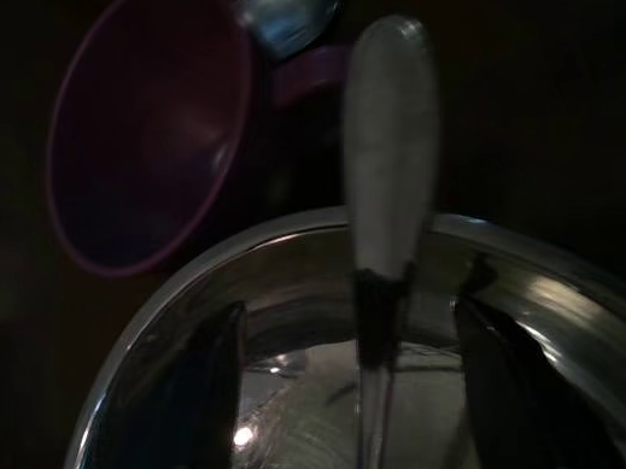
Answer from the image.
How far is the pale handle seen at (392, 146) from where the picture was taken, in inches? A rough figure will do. 4
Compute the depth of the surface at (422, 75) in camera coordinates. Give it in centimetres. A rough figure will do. 10
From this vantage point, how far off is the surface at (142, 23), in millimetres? 165
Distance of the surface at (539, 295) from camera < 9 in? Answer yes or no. Yes
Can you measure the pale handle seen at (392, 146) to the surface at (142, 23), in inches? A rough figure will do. 4
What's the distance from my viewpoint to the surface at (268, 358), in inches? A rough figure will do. 6
